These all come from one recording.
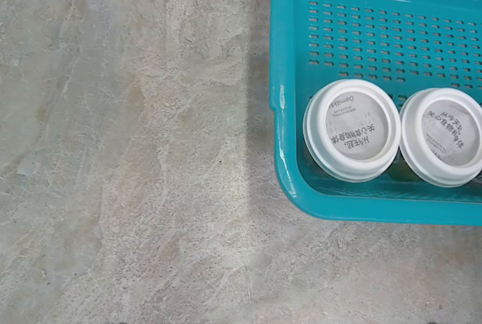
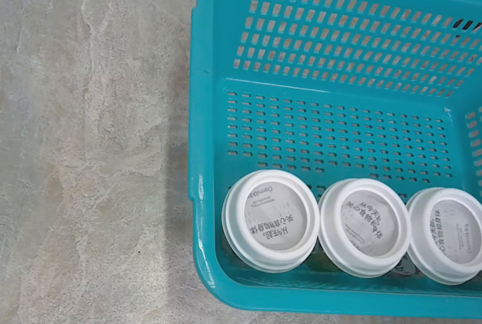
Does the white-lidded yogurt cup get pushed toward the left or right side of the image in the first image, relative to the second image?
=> Right
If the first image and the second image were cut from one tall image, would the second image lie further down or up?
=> Up
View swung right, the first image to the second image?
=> Yes
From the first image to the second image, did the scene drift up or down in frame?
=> Down
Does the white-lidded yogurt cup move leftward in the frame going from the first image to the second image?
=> Yes
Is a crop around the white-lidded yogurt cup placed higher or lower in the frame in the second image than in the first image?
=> Lower
